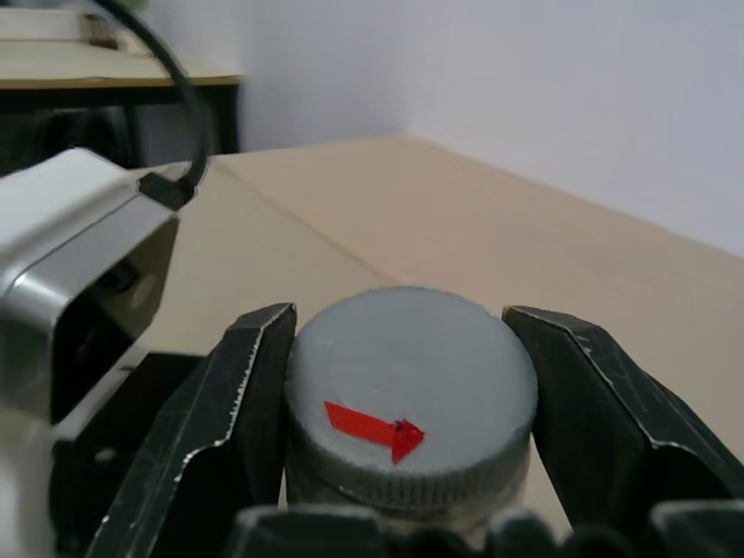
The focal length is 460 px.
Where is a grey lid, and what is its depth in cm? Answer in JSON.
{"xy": [420, 355], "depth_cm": 8.5}
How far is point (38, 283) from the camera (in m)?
0.080
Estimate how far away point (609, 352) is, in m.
0.071
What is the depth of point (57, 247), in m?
0.086
